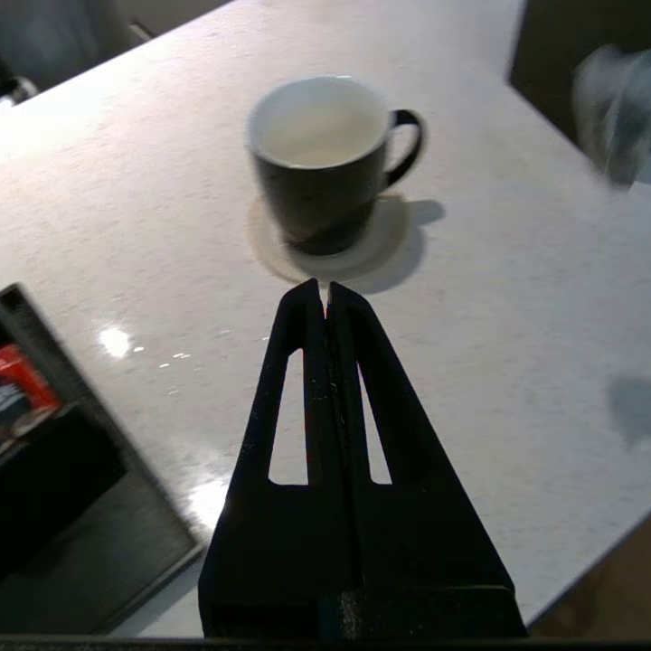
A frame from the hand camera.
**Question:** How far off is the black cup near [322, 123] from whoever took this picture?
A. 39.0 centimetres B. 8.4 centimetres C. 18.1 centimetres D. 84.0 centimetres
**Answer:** A

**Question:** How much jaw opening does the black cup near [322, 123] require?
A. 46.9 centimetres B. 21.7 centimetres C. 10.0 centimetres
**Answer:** C

